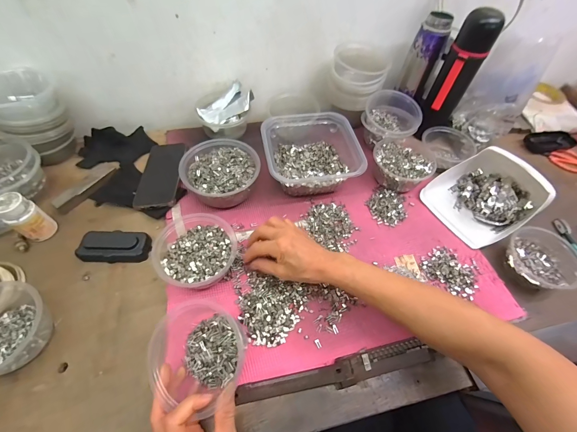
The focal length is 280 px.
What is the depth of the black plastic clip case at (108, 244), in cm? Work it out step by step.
Edges: (77, 247), (151, 246)
Real size ≈ 12.1 cm
Size in the image = √((151 - 77)² + (247 - 246)²) = 74 px
Distance = focal length × real size / size in the image = 280 × 12.1 / 74 = 45.8 cm
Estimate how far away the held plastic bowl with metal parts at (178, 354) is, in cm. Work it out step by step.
Edges: (175, 307), (175, 407)
Real size ≈ 12.2 cm
Size in the image = 407 - 307 = 100 px
Distance = focal length × real size / size in the image = 280 × 12.2 / 100 = 34.2 cm
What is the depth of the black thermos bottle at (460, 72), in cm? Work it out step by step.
Edges: (493, 8), (418, 138)
Real size ≈ 30.4 cm
Size in the image = √((493 - 418)² + (138 - 8)²) = 150 px
Distance = focal length × real size / size in the image = 280 × 30.4 / 150 = 56.7 cm
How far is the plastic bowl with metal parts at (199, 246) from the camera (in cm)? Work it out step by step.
Edges: (151, 251), (237, 251)
Real size ≈ 13.1 cm
Size in the image = 237 - 151 = 86 px
Distance = focal length × real size / size in the image = 280 × 13.1 / 86 = 42.7 cm
